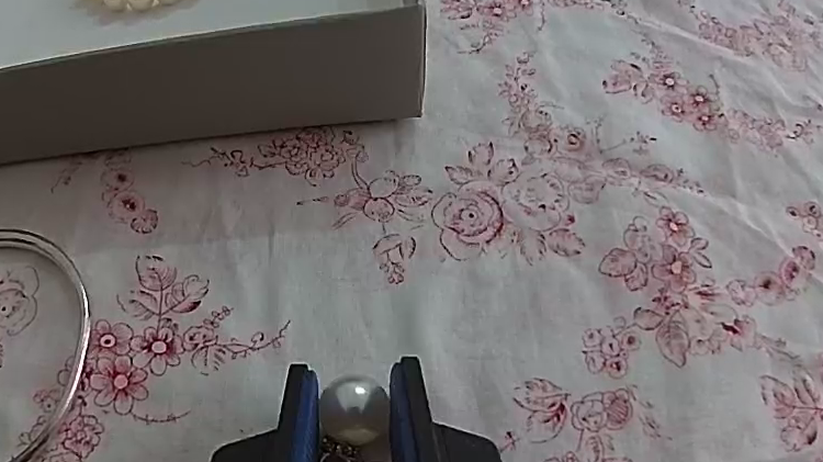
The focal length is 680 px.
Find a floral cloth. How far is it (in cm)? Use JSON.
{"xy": [779, 238], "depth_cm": 14.6}
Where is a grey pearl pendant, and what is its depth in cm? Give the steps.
Position in the image: (352, 406)
Edge pixels: (354, 375), (354, 446)
Size in the image = 446 - 375 = 71 px
Physical size ≈ 1.3 cm
Depth = focal length × physical size / size in the image = 680 × 1.3 / 71 = 12.5 cm
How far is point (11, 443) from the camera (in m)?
0.124
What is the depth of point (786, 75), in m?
0.185
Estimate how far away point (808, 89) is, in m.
0.181
